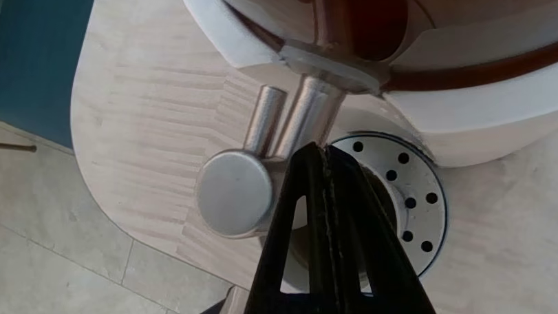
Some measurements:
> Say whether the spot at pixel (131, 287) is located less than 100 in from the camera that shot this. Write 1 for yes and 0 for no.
1
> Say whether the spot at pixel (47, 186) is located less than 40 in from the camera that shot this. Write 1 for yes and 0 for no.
0
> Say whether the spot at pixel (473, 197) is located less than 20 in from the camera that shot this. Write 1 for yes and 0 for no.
1
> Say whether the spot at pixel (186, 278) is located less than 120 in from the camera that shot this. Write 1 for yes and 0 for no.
1
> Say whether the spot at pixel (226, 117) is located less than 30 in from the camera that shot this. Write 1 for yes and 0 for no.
1
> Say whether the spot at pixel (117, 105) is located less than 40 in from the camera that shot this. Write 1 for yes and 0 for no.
1
